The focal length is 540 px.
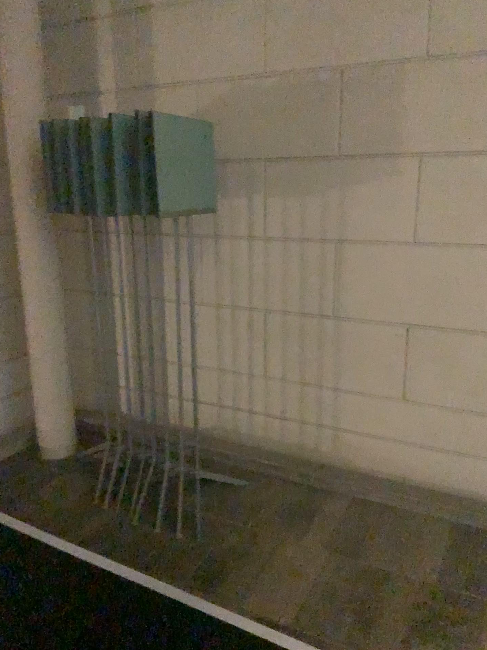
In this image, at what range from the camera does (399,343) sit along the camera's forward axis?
2.72 metres

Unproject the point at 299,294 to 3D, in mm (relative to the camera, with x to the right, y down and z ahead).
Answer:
(301, -161, 2911)

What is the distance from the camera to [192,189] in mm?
2393

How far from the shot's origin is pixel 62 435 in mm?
3113

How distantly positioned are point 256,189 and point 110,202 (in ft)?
2.86

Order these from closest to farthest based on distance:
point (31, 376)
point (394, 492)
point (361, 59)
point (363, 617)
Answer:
point (363, 617), point (361, 59), point (394, 492), point (31, 376)

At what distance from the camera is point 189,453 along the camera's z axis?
3.18m

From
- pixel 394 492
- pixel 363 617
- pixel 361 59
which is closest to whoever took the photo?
pixel 363 617

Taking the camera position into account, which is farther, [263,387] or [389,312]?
[263,387]

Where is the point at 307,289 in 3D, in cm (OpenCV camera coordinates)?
(34, -19, 288)

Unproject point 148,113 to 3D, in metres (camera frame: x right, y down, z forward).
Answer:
(-0.40, -0.90, 2.31)

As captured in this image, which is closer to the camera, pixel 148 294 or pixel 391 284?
pixel 391 284

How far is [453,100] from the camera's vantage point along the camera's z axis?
92.8 inches

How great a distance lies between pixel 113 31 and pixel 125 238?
116cm

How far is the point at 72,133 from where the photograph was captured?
238cm

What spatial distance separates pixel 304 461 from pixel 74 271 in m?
1.84

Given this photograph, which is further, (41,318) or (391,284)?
(41,318)

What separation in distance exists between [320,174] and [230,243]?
630mm

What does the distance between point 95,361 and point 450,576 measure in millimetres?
2465

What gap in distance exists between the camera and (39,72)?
2729 millimetres

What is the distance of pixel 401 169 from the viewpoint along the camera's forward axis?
2522mm

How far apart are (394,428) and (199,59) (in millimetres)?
2185

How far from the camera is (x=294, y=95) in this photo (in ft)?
8.77
